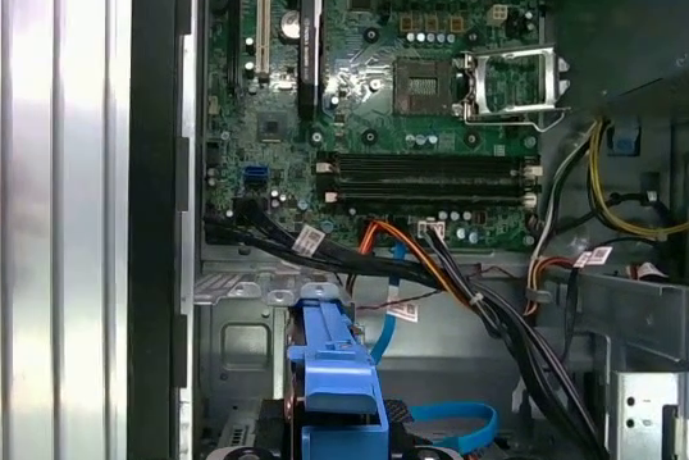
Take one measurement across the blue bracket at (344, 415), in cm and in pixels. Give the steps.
Real size ≈ 2.0 cm
Edge pixels: (305, 418), (384, 412)
Size in pixels = √((384 - 305)² + (418 - 412)²) = 79 px
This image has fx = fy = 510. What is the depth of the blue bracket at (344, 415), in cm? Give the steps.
Distance from the camera = focal length · real size / size in pixels = 510 · 2.0 / 79 = 12.9 cm
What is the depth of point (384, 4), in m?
0.365
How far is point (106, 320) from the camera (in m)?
0.390
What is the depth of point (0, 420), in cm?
38.7
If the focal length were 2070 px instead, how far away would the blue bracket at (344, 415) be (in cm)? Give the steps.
Distance from the camera = focal length · real size / size in pixels = 2070 · 2.0 / 79 = 52.4 cm
